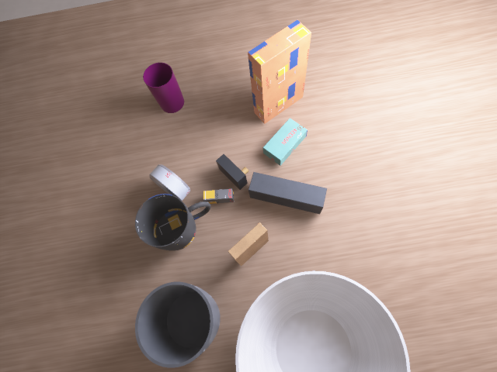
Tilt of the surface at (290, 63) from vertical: 0 degrees
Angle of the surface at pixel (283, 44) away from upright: 89 degrees
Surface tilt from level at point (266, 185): 0 degrees
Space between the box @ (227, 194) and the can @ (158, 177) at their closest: 1.1 inches
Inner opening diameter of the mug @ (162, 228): 3.8 inches
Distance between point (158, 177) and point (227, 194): 5.6 inches
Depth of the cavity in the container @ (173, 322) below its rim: 4.7 inches
